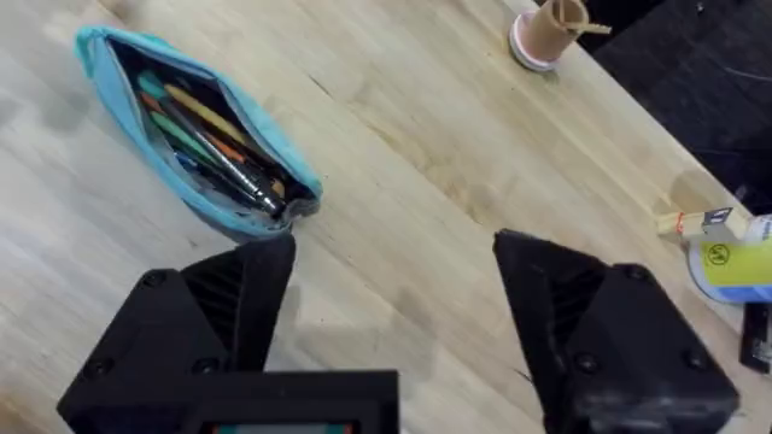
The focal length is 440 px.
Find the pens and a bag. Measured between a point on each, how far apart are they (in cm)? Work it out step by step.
Pens: at (215, 144), depth ≈ 39.8 cm
Bag: at (115, 60), depth ≈ 33.5 cm
Difference in the image plane ≈ 7.4 cm
Depth difference = 39.8 − 33.5 = 6.3 cm
Straight-line distance = √(difference in the image plane² + depth difference²) = √(7.4² + 6.3²) = 9.7 cm
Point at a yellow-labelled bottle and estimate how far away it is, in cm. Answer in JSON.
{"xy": [730, 258], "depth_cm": 54.6}
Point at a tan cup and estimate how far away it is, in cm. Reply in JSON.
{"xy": [549, 28], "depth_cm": 52.1}
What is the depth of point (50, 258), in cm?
37.6
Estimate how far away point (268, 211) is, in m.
0.395
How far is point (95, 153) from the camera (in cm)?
40.2
